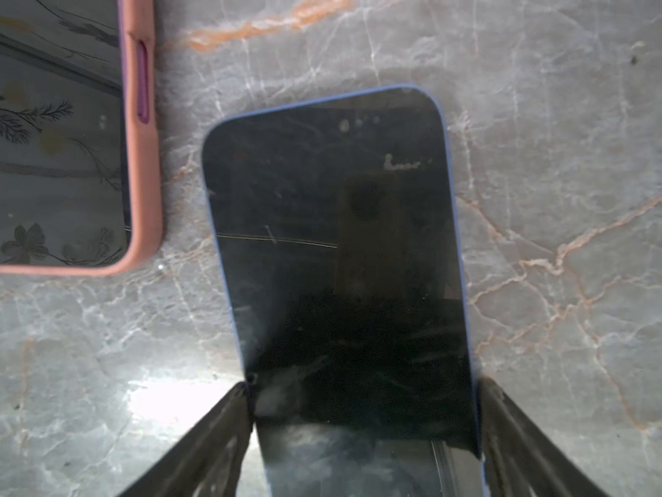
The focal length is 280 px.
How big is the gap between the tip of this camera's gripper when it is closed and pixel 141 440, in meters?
0.07

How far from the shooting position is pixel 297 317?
0.08 meters

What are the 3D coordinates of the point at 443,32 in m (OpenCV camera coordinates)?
(0.030, -0.054, 0.070)

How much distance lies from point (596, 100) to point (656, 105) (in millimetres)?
17

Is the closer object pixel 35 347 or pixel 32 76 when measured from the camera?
pixel 32 76

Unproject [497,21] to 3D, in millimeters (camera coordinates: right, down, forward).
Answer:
(44, -57, 68)

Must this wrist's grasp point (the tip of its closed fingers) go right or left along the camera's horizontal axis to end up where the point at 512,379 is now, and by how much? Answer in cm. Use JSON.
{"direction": "right", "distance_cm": 4.6}

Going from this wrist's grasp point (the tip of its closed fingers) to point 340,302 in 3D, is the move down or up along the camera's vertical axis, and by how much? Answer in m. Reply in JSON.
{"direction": "up", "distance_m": 0.034}

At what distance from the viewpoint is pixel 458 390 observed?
7.5 centimetres

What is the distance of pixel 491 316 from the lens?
0.263 feet

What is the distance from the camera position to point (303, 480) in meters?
0.09

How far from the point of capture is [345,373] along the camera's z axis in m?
0.08

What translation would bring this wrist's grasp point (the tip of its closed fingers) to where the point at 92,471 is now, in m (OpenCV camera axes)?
(-0.086, 0.020, 0.007)

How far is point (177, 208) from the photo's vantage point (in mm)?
86

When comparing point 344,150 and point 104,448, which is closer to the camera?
point 344,150

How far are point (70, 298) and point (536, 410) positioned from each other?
146 millimetres

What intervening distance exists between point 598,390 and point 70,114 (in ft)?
0.54

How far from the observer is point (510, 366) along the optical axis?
8.2cm

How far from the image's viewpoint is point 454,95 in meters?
0.07

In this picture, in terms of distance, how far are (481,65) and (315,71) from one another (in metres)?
0.04

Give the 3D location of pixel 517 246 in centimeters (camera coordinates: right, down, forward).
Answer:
(5.5, -0.1, 7.6)

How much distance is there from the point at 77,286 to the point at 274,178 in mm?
70

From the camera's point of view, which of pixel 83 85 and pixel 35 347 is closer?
pixel 83 85

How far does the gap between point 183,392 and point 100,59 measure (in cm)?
8.8

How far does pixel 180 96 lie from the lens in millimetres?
80
